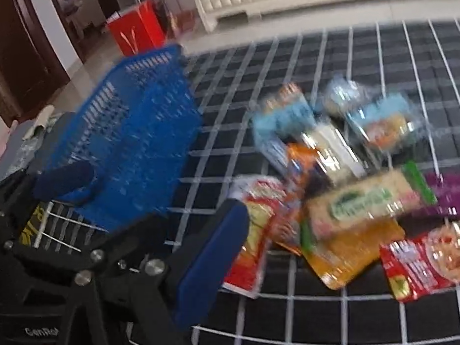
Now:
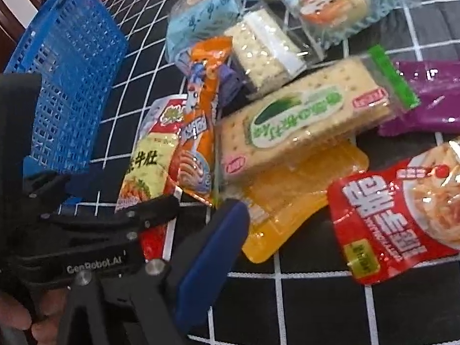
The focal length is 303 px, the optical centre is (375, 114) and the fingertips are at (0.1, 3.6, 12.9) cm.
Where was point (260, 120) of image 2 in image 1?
[338, 204]
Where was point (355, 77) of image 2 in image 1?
[399, 182]
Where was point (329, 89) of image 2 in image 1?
[383, 189]
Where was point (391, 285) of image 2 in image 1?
[416, 303]
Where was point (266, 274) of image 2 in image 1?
[337, 297]
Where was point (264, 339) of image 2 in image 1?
[332, 337]
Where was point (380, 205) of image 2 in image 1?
[412, 257]
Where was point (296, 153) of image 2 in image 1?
[362, 226]
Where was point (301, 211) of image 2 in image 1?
[363, 260]
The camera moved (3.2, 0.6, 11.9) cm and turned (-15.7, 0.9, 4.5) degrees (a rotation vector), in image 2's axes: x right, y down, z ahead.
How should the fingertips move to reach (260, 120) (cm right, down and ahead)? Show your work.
Match in image 1: (338, 204)
Lens distortion: small
Corrected for the turn = (338, 204) rotated by (15.7, -0.9, -4.5) degrees = (339, 121)
Disparity in x = 339 - 260 = 79 px
Pixels from centre = 339 - 375 = -36 px
Depth = (focal length × move right - pixels from centre × move ahead) / disparity = (303 × 3.2 - (-36) × 11.9) / 79 = (969.6 - (-428.4)) / 79 = 1398 / 79 = 17.7 cm
Right of the camera ≈ -7.1 cm
Down from the camera ≈ 0.4 cm
Offset = (right, down, depth) - fingertips = (-7.1, 0.4, 17.7) - (0.1, 3.6, 12.9) = (-7.2, -3.2, 4.8) cm
Between the fingers? no
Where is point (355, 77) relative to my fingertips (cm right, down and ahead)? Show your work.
Match in image 1: (399, 182)
Lens distortion: small
Corrected for the turn = (399, 182) rotated by (15.7, -0.9, -4.5) degrees = (396, 96)
Disparity in x = 396 - 355 = 41 px
Pixels from centre = 396 - 375 = 21 px
Depth = (focal length × move right - pixels from centre × move ahead) / disparity = (303 × 3.2 - 21 × 11.9) / 41 = (969.6 - 249.9) / 41 = 719.7 / 41 = 17.6 cm
Right of the camera = (x - centre x) × depth / focal length = (355 - 375) × 17.6 / 303 = -1.2 cm
Down from the camera = (y - centre y) × depth / focal length = (77 - 114) × 17.6 / 303 = -2.1 cm
Offset = (right, down, depth) - fingertips = (-1.2, -2.1, 17.6) - (0.1, 3.6, 12.9) = (-1.3, -5.7, 4.7) cm
Between the fingers? no
